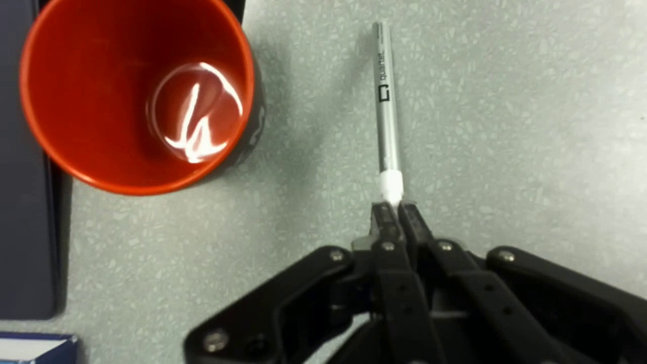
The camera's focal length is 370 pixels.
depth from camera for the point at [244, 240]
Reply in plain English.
About 22.7 cm from the camera.

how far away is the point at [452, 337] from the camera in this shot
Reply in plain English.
About 8.9 cm.

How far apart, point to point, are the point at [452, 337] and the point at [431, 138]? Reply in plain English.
The distance is about 15.7 cm.

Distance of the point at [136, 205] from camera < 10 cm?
Nope

